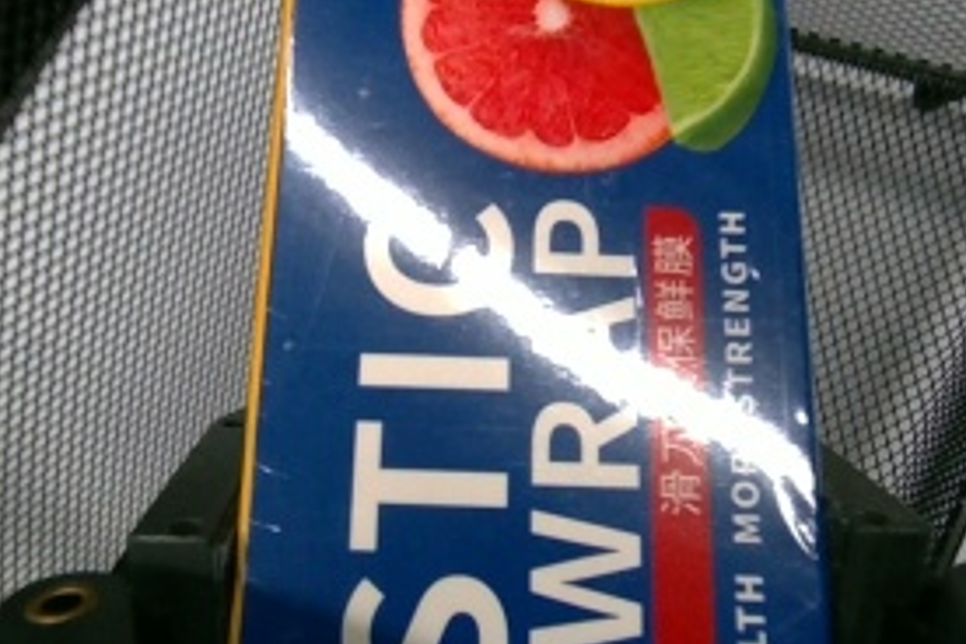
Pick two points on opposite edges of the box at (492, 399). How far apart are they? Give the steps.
Physical size ≈ 5.6 cm
Edges: (250, 399), (813, 399)
Size in the image = 813 − 250 = 563 px
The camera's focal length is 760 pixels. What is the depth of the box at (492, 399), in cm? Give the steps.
Distance from the camera = focal length × physical size ÷ size in the image = 760 × 5.6 ÷ 563 = 7.6 cm
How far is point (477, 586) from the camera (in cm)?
7.2
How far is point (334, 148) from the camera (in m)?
0.081
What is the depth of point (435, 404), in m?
0.076
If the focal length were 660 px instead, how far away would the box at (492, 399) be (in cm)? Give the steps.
Distance from the camera = focal length × physical size ÷ size in the image = 660 × 5.6 ÷ 563 = 6.6 cm
